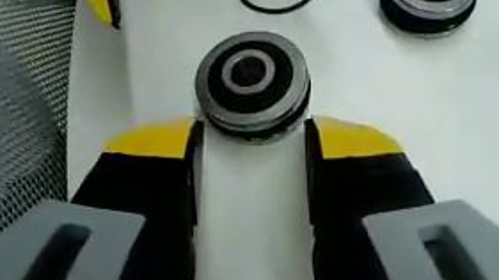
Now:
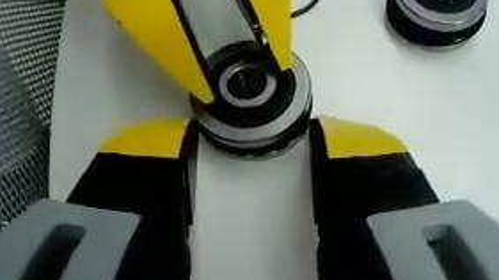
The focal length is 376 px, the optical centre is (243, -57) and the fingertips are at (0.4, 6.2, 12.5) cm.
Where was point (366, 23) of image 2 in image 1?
[360, 13]
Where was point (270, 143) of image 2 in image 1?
[271, 126]
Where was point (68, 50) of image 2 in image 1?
[80, 51]
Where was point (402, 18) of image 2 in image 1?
[394, 8]
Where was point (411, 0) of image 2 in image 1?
out of view
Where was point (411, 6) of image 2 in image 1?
out of view
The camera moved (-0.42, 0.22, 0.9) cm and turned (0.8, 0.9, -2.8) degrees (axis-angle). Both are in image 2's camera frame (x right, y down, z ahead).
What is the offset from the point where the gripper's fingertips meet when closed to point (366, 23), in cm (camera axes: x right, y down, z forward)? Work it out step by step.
Match in image 1: (360, 13)
Lens distortion: small
With the camera's turn undone = (360, 13) rotated by (-0.8, -0.9, 2.8) degrees = (350, 24)
Shift in x = 350 − 366 = -16 px
Pixels from centre = 350 − 243 = 107 px
Depth = (focal length × move right − pixels from centre × move ahead) ÷ shift = (376 × (-0.42) − 107 × 0.9) ÷ (-16) = (-157.92 − 96.3) ÷ (-16) = -254.22 ÷ (-16) = 15.9 cm
Right of the camera ≈ 5.5 cm
Down from the camera ≈ 3.6 cm
From the fingertips = (right, down, depth) − fingertips = (5.5, 3.6, 15.9) − (0.4, 6.2, 12.5) = (5.1, -2.6, 3.4) cm
Is that point where the fingertips would close? no
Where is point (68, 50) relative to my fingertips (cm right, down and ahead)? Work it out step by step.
Match in image 1: (80, 51)
Lens distortion: too large to triangulate
Depth by eye ≈ 16.5 cm
Right of the camera ≈ -8.6 cm
Down from the camera ≈ 5.3 cm
From the fingertips = (right, down, depth) − fingertips = (-8.6, 5.3, 16.5) − (0.4, 6.2, 12.5) = (-9.0, -0.9, 4.0) cm
Is that point where the fingertips would close? no
